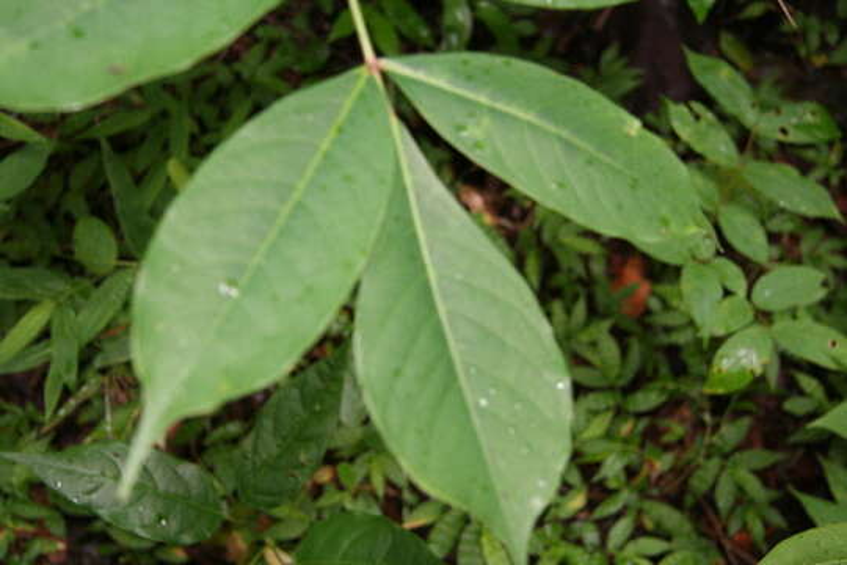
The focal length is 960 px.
Q1. i need the depth for the green leaflet at (259, 251)
(Unit: cm) No need to be exact.
A1. 22

Q2. Whats the length of the green leaflet at (259, 251)
(Unit: cm) No need to be exact.
A2. 11

